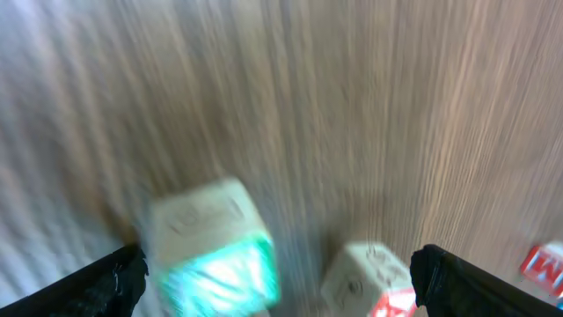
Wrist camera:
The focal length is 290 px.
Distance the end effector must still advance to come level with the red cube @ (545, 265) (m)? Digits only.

0.104

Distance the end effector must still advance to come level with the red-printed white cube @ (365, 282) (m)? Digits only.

0.014

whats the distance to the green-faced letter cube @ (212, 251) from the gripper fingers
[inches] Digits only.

1.2

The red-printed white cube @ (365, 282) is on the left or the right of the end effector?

right

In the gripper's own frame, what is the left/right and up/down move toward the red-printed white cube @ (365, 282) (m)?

0.036 to the right / 0.027 down

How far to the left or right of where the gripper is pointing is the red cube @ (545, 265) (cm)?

22.2 to the right

